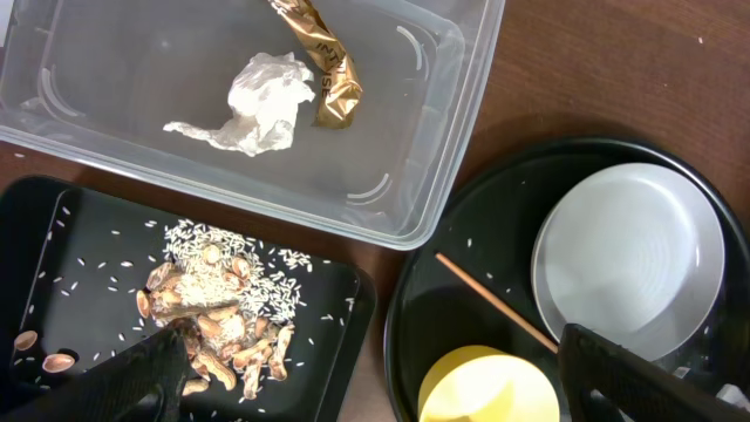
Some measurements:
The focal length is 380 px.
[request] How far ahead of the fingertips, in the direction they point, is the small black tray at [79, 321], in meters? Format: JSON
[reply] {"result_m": 0.164}
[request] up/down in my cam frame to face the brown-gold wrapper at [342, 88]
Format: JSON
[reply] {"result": "up"}
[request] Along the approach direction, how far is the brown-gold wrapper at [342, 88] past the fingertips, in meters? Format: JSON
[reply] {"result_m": 0.226}
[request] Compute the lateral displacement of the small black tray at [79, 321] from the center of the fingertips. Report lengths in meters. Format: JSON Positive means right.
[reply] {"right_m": -0.241}
